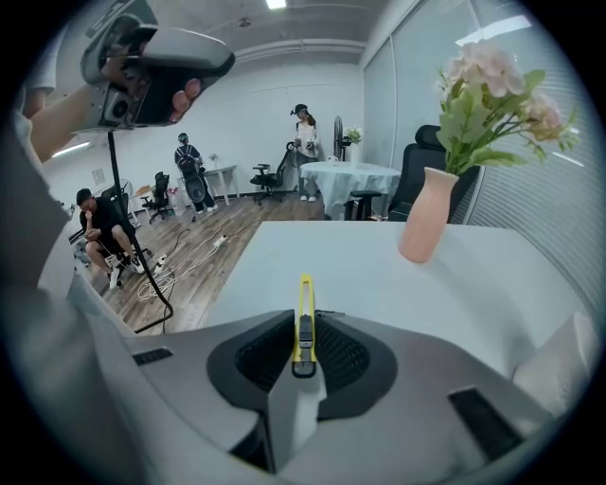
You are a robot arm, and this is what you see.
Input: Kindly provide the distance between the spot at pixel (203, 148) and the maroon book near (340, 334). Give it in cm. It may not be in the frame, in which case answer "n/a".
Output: n/a
